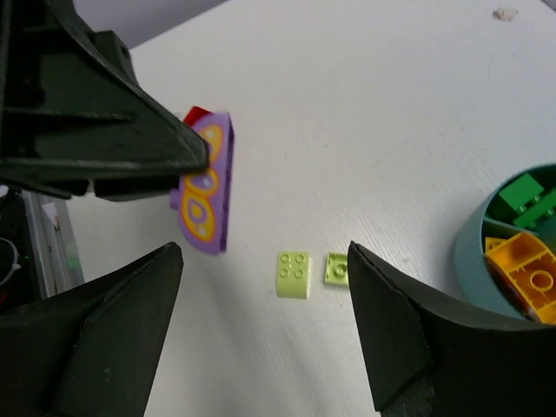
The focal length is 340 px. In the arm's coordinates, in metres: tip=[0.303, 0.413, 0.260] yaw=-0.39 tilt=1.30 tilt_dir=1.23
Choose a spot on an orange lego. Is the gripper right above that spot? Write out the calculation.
Orange lego: at (522, 260)
Going straight down, the gripper lands at: (305, 315)
Offset right in the picture ~ 0.168 m
Offset up in the picture ~ 0.024 m
Picture right, in the arm's axes = (cos(yaw), sin(yaw)) = (cos(-0.39), sin(-0.39)) = (0.925, -0.380)
Picture up, in the arm's axes = (-sin(yaw), cos(yaw)) = (0.380, 0.925)
Move = offset right * picture right + offset up * picture up = 0.168 * (0.925, -0.380) + 0.024 * (0.380, 0.925) = (0.165, -0.042) m
Target = tip + move = (0.303, 0.413) + (0.165, -0.042) = (0.468, 0.371) m
Distance to move = sqrt(0.165**2 + (-0.042)**2) = 0.170 m
Lined up (within 0.02 m)? 0.170 >= 0.02, so no
